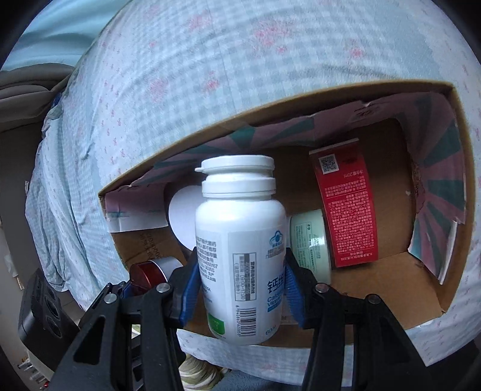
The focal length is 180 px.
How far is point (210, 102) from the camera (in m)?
0.18
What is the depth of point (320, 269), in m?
0.12
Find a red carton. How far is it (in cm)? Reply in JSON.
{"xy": [345, 204], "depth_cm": 12.1}
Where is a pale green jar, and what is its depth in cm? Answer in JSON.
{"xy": [310, 238], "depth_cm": 12.4}
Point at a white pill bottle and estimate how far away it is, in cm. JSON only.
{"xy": [240, 250], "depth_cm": 8.0}
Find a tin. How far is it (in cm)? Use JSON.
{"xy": [149, 272], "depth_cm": 13.3}
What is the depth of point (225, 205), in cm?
8.2
